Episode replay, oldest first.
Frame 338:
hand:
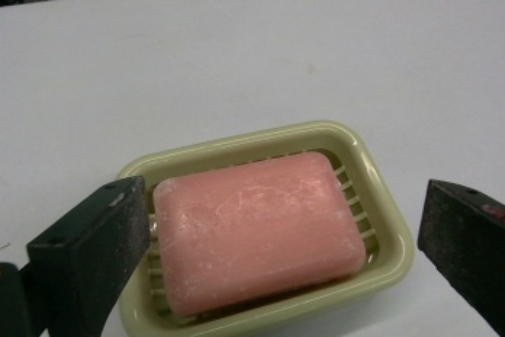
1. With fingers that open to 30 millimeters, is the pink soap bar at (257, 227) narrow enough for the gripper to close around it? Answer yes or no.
no
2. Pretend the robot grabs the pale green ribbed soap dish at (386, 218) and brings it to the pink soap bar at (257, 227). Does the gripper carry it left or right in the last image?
left
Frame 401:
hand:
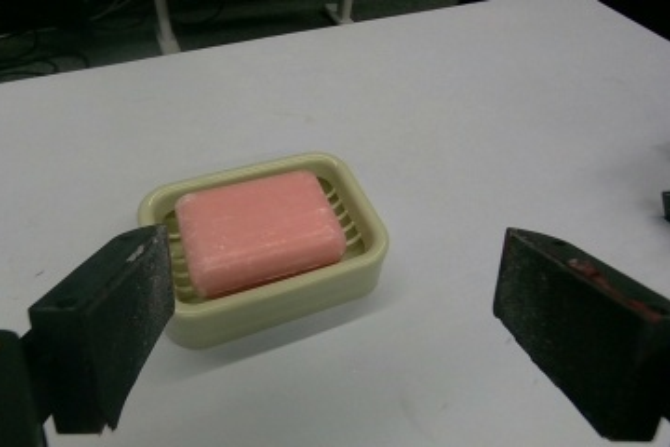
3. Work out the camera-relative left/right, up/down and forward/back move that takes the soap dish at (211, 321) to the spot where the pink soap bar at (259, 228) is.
22 millimeters to the right; 43 millimeters up; 8 millimeters forward
